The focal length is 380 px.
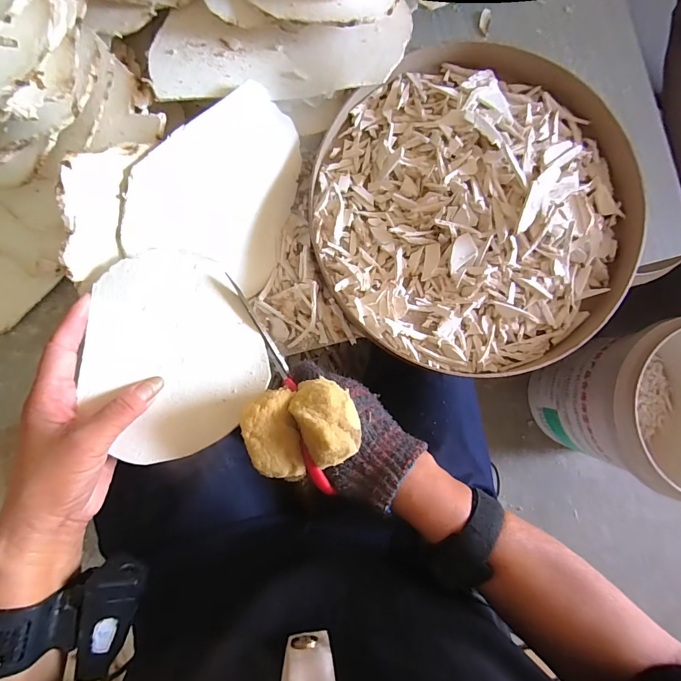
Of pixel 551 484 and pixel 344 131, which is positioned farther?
pixel 551 484

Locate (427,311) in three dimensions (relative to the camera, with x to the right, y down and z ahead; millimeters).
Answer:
(85, -28, 371)

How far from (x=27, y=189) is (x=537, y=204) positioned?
440mm

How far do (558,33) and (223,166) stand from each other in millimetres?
383

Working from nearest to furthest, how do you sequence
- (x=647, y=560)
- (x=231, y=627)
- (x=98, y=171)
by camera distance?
(x=231, y=627) < (x=98, y=171) < (x=647, y=560)

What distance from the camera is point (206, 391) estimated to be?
28.6 centimetres

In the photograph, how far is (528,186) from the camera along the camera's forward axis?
336mm

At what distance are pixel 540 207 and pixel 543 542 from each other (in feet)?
0.893

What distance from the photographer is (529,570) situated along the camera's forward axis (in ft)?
0.830

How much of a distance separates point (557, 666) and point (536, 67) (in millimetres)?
484

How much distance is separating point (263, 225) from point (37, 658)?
1.141 feet

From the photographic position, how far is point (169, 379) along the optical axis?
11.19 inches

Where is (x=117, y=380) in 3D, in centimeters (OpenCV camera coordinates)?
(-16.2, 2.9, 27.7)

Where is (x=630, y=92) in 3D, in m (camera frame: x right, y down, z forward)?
(0.304, -0.260, 0.400)

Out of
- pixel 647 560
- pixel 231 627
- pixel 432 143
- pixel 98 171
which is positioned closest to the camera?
pixel 231 627

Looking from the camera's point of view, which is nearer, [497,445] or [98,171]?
[98,171]

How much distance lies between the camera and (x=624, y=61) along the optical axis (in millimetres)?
405

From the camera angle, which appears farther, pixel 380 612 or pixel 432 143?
pixel 432 143

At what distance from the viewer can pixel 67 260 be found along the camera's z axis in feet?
0.931

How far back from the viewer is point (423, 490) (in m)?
0.273

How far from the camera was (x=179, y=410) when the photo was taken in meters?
0.282

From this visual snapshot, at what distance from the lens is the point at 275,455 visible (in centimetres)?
25.7
